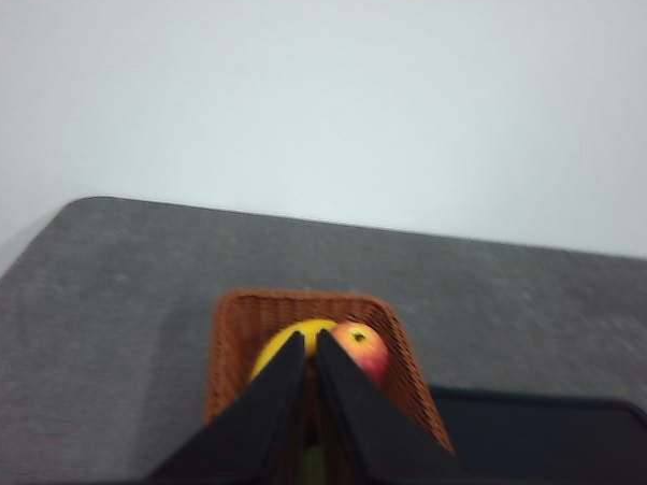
how far in front of the tool tip is the basket at (241, 333), along the approach
(Unit: mm) Tell me briefly. -> 340 mm ahead.
Need the left-right offset of the basket at (241, 333) wrt the fingertips. (Unit: mm) Tell me briefly. -> Maybe 75 mm to the left.
